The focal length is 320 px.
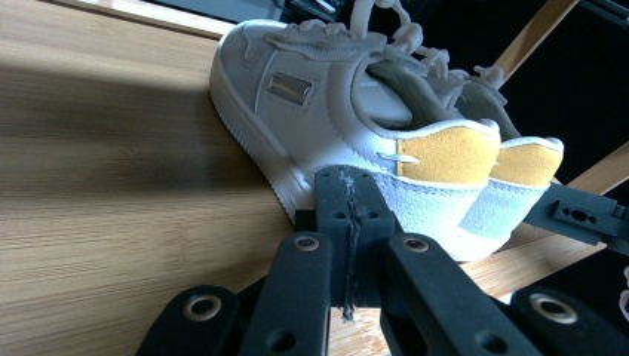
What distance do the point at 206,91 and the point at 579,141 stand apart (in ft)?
3.589

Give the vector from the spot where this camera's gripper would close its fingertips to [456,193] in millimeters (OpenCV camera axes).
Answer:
(45, -2, 10)

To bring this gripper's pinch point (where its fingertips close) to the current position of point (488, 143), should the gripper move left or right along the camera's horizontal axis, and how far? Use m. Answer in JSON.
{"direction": "right", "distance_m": 0.047}

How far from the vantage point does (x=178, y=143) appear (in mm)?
140

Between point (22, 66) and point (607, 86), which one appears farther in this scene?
point (607, 86)

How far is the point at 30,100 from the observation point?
0.122 m

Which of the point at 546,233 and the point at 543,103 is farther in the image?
the point at 543,103

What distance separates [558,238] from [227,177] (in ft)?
0.782

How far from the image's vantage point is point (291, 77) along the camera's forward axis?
13.7 centimetres

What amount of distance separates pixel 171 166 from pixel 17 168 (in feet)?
0.152

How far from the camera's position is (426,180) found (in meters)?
0.114

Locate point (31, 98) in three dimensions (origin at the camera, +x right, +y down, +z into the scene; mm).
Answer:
(-109, -31, 123)

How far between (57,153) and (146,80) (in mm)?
61

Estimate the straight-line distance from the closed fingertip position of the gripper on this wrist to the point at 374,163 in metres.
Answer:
0.017

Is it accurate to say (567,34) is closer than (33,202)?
No

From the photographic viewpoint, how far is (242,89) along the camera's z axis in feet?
0.501

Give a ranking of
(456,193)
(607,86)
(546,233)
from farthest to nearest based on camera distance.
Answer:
(607,86) > (546,233) > (456,193)

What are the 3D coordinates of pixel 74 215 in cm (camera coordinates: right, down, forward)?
(-7.5, 1.2, 10.0)

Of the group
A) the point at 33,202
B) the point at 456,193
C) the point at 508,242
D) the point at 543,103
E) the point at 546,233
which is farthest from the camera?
the point at 543,103

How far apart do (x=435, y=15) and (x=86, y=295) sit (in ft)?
4.657

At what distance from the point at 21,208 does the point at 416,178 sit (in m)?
0.125

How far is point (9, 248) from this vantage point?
0.087 m

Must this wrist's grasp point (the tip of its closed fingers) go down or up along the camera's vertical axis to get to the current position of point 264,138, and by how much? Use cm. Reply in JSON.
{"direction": "up", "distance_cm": 2.4}

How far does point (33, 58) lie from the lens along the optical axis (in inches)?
5.38

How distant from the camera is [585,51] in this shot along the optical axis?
34.20 inches

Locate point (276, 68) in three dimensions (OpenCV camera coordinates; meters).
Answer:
(-0.017, -0.049, 0.145)

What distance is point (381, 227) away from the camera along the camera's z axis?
78 mm
